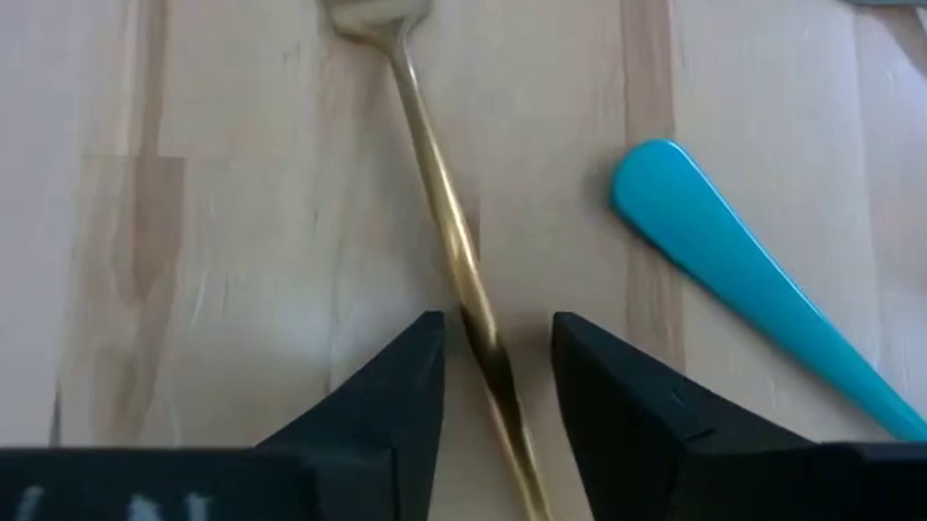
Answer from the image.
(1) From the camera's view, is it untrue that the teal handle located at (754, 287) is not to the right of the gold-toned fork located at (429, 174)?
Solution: yes
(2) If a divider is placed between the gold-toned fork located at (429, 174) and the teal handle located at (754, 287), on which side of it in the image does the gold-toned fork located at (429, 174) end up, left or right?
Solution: left
